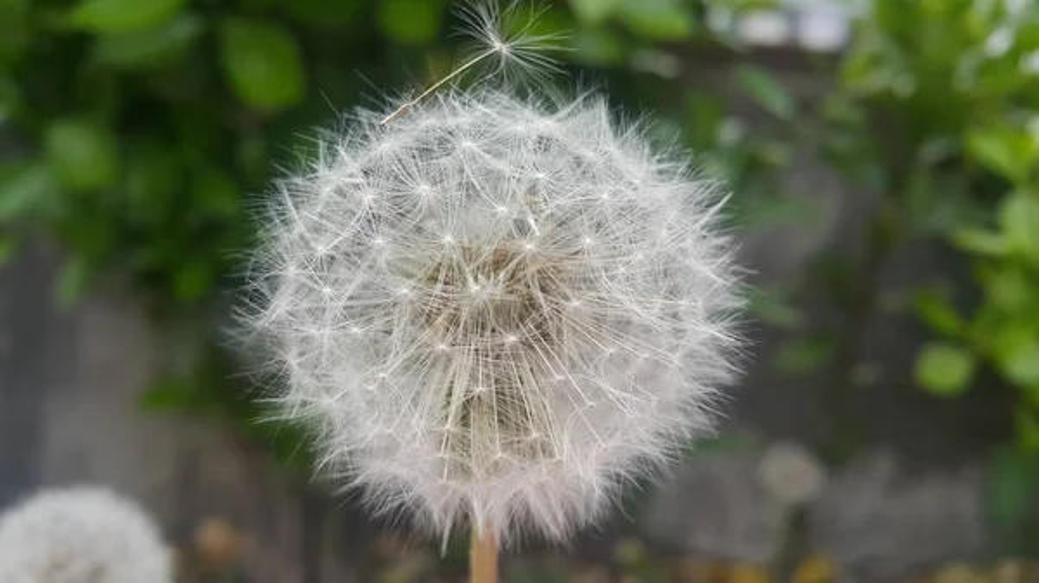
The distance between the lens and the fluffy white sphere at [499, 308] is 138 mm.
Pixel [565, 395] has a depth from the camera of 141 mm.
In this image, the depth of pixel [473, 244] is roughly 138 mm.
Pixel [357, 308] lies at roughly 143 mm from the camera.
